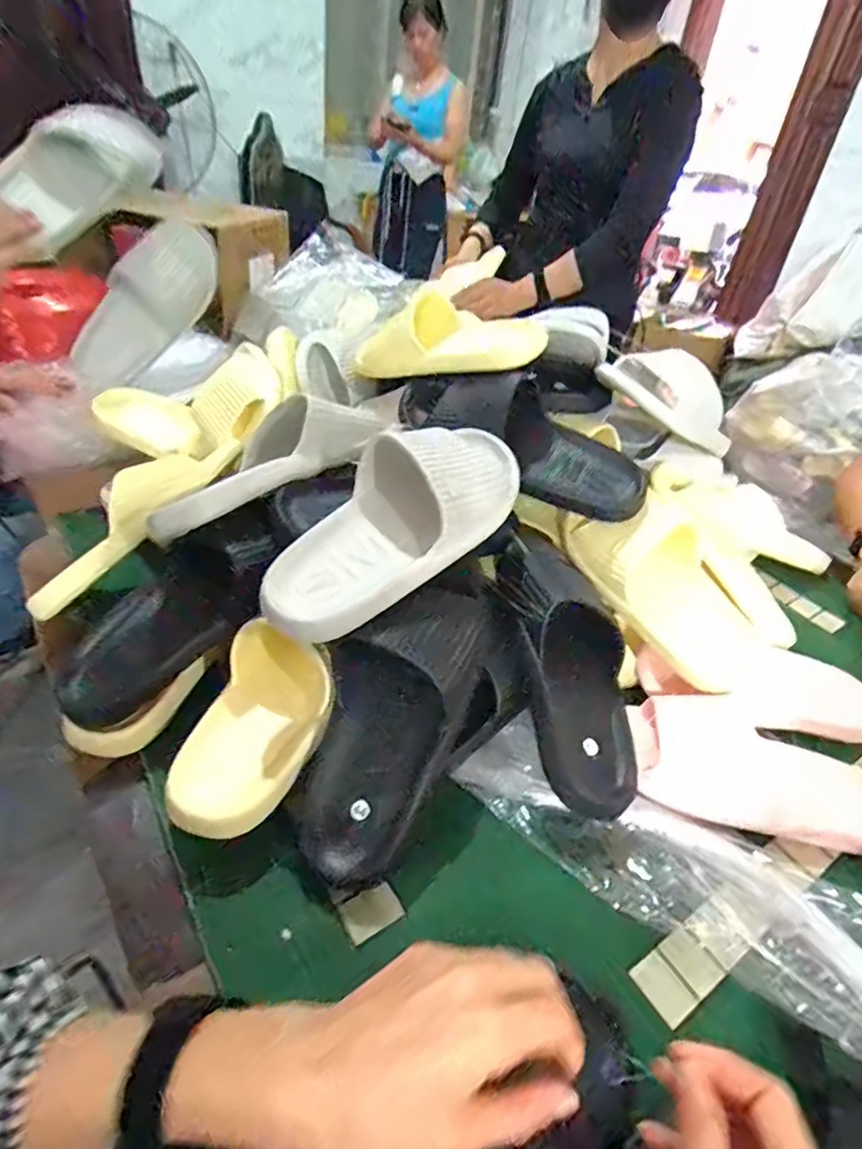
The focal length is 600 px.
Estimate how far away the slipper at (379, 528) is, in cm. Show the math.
Edges: (485, 431), (284, 633)
True span across the line of sight ≈ 23.9 cm
Apparent span = √((485 − 284)² + (633 − 431)²) = 285 px
Depth = focal length × true span ÷ apparent span = 600 × 23.9 ÷ 285 = 50.3 cm
